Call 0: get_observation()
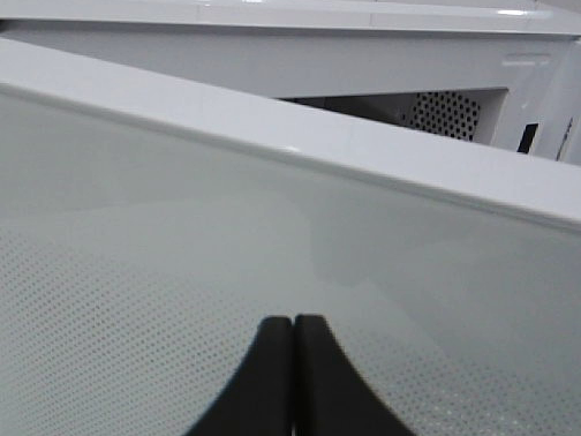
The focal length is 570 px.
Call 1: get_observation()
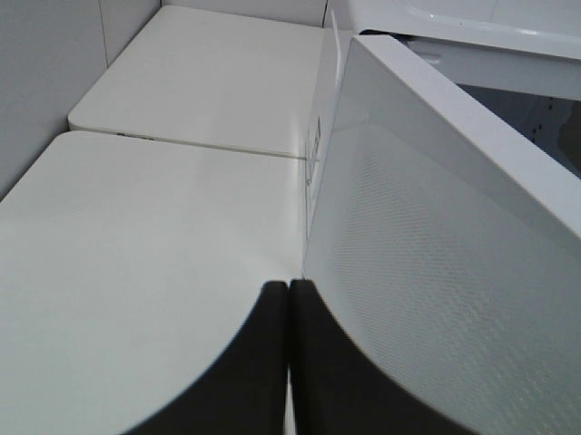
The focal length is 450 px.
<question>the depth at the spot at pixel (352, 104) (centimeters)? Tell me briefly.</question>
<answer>Maybe 29.1 cm.</answer>
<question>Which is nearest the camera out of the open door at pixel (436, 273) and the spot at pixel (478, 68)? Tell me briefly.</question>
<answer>Closer: the open door at pixel (436, 273)</answer>
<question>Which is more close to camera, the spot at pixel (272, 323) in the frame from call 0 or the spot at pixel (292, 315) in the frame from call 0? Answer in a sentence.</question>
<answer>It looks like the spot at pixel (272, 323) in the frame from call 0 is nearer.</answer>
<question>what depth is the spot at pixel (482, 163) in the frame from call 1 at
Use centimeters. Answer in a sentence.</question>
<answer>It's roughly 18.5 cm from the lens.</answer>
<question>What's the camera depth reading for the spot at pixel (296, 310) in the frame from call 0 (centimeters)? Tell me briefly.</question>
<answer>Depth: 13.2 cm.</answer>
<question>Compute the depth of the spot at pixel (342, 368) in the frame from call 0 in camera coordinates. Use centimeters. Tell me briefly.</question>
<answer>Roughly 9.4 cm.</answer>
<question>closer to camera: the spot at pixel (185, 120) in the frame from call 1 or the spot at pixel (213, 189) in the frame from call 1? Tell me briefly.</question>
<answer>the spot at pixel (213, 189) in the frame from call 1</answer>
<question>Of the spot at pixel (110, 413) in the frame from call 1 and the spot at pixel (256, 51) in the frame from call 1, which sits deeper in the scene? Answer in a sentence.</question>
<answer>My answer is the spot at pixel (256, 51) in the frame from call 1.</answer>
